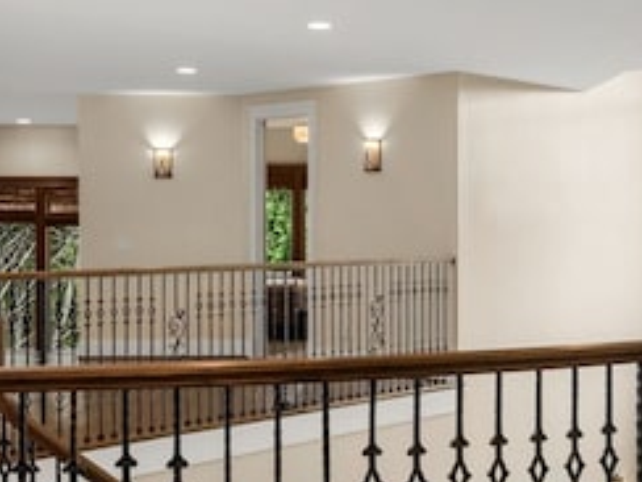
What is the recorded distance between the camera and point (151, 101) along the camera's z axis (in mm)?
12004

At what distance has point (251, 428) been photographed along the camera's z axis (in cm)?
833

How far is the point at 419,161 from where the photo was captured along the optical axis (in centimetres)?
1019

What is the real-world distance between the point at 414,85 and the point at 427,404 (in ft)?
10.1

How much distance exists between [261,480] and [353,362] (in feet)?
20.6

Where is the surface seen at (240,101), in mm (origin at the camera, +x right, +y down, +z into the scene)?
(-872, -1548, 11853)

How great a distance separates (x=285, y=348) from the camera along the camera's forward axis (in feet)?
39.7

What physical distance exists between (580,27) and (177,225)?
581cm

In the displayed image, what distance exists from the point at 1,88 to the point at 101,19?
430 cm

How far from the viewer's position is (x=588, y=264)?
36.4 ft

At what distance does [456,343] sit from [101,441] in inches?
145

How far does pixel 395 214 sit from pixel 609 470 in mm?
7738

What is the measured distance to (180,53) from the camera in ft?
29.7

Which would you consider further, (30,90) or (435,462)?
(30,90)

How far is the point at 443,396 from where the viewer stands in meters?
9.85

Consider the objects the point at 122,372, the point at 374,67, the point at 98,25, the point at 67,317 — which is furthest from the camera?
the point at 67,317

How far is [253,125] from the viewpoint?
1178 cm

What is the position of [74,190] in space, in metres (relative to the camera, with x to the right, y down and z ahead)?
(-3.67, -0.75, 16.31)

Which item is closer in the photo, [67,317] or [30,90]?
[30,90]

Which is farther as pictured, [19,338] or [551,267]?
[19,338]

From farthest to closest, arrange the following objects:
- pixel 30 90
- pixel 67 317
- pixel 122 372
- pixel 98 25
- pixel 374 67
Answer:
pixel 67 317 > pixel 30 90 > pixel 374 67 > pixel 98 25 > pixel 122 372

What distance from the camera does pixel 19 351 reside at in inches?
553

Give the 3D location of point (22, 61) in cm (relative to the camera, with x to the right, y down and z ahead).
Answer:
(-259, -157, 952)
